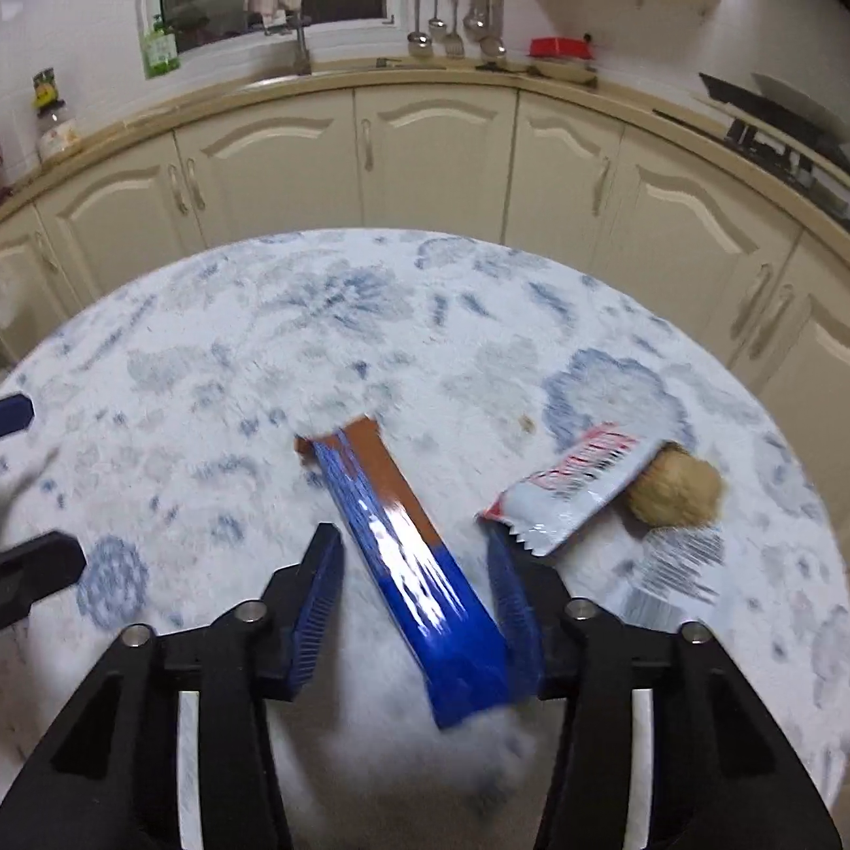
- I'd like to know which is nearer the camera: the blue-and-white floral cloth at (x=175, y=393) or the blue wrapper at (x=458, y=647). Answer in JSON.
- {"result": "blue wrapper"}
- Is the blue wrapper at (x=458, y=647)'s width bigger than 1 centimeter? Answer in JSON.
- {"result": true}
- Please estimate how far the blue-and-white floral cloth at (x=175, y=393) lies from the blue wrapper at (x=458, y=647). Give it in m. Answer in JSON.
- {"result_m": 0.161}
